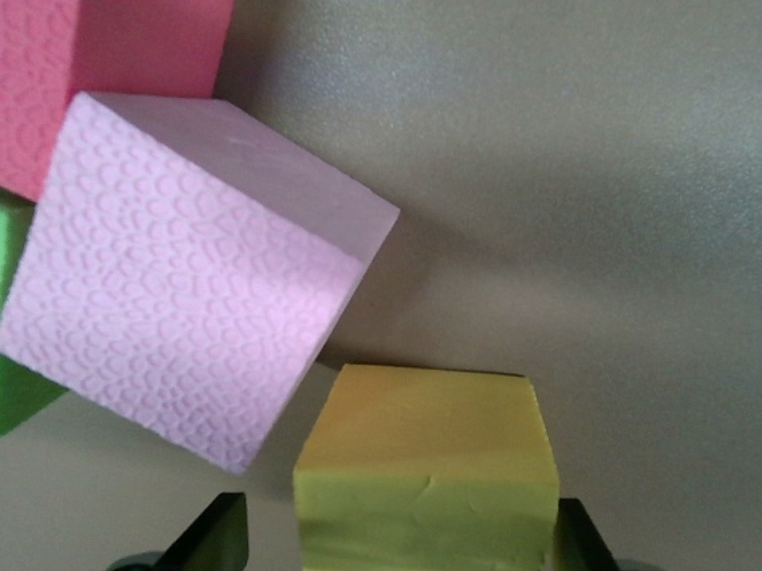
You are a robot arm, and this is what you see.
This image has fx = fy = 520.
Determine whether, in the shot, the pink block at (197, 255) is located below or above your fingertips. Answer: The pink block at (197, 255) appears above the fingertips in the shot.
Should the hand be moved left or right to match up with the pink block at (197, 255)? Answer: Left, that's it.
